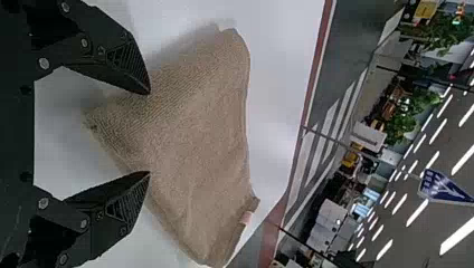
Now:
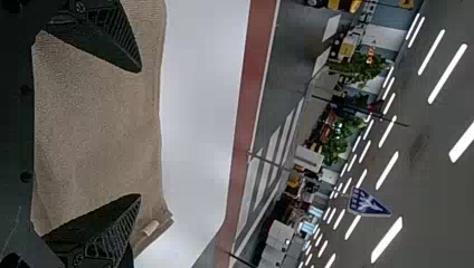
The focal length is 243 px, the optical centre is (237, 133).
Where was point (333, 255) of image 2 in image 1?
[390, 240]
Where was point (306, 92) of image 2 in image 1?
[370, 62]
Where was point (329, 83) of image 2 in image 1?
[398, 51]
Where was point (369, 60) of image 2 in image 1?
[456, 21]
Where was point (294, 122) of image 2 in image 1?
[354, 95]
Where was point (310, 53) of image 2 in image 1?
[379, 16]
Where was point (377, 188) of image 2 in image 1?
[453, 173]
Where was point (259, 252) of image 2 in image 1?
[308, 230]
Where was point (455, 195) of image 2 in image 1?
out of view
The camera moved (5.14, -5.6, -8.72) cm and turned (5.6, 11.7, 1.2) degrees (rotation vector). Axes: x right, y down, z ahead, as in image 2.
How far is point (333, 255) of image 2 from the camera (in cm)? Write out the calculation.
In image 1: (390, 240)
Lens distortion: small
Without the rotation = (390, 240) rotated by (-5.6, -11.7, -1.2) degrees = (335, 254)
Disparity in x = 335 - 333 = 2 px, too small to triangulate
Depth by eye ≈ 817.7 cm
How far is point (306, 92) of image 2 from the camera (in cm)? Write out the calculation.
In image 1: (370, 62)
Lens distortion: small
Without the rotation = (370, 62) rotated by (-5.6, -11.7, -1.2) degrees = (308, 90)
Disparity in x = 308 - 306 = 2 px, too small to triangulate
Depth by eye ≈ 674.4 cm
